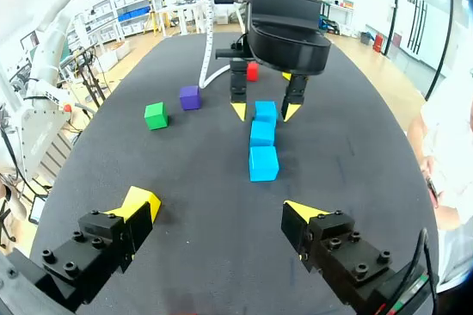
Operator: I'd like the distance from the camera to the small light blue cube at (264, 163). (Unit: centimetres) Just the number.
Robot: 19.4
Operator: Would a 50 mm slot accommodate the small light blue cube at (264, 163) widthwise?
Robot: Yes
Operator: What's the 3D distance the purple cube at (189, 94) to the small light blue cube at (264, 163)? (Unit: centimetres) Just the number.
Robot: 17.0
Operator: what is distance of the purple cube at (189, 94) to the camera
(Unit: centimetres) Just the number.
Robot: 28.9
